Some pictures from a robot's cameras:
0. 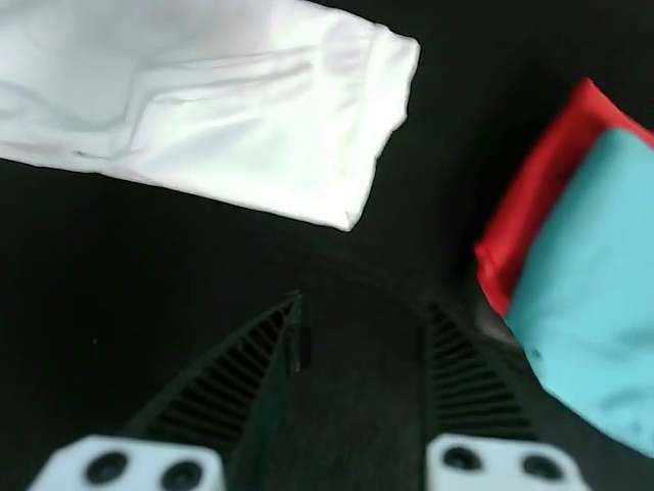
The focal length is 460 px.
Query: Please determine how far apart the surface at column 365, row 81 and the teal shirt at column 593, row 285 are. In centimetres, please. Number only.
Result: 18
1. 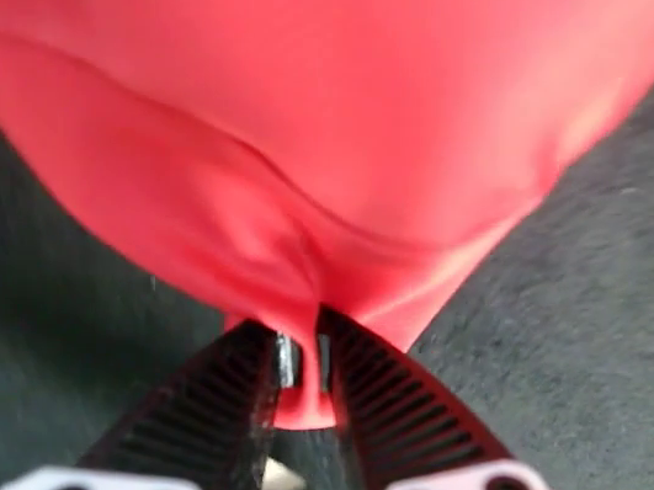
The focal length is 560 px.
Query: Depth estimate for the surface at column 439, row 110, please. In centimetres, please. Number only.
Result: 12
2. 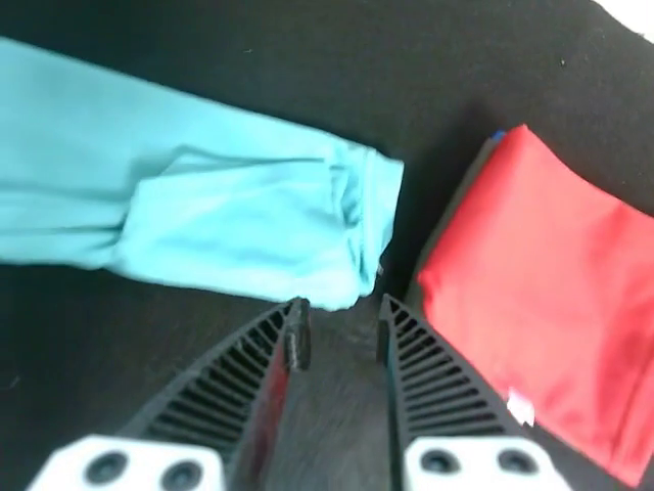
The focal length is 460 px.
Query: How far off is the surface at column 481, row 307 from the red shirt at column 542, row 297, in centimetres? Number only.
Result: 4
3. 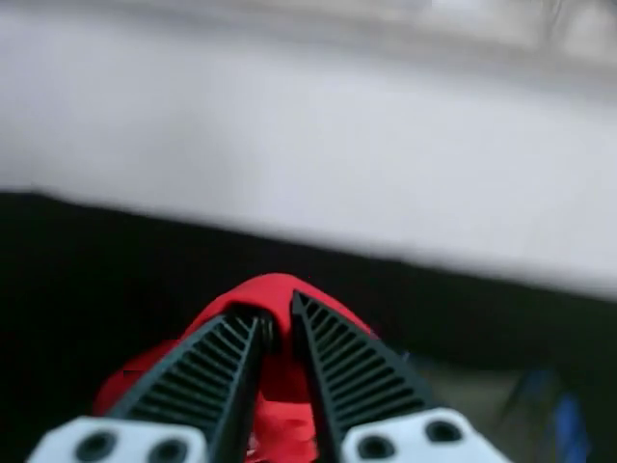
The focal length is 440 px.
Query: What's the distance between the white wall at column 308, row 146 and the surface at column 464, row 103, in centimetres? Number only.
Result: 17
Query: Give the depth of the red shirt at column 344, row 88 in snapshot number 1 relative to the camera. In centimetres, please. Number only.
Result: 12
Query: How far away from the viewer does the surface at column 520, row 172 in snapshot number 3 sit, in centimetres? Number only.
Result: 48
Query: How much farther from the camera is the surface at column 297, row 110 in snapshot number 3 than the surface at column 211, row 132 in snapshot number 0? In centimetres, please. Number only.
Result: 17
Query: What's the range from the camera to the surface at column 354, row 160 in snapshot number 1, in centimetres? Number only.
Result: 13
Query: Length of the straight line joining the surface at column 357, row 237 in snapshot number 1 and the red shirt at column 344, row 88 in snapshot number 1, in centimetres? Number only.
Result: 4
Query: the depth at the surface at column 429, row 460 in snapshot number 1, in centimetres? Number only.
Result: 8
